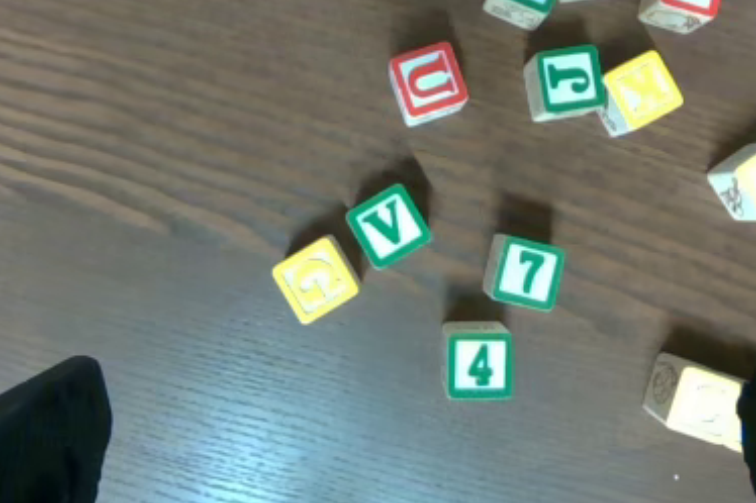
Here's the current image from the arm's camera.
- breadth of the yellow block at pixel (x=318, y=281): 3.3 cm.
